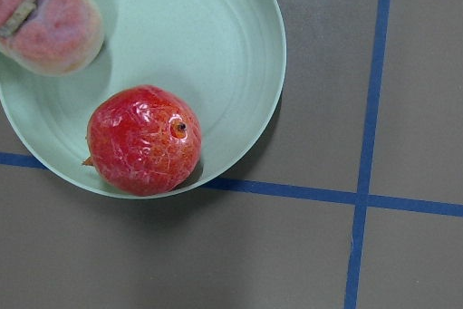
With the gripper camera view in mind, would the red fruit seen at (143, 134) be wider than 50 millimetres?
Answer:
yep
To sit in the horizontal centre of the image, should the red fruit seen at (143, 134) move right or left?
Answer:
right
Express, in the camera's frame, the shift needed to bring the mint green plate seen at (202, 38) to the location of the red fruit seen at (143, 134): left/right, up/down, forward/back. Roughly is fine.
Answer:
left 26 millimetres, down 92 millimetres and back 76 millimetres
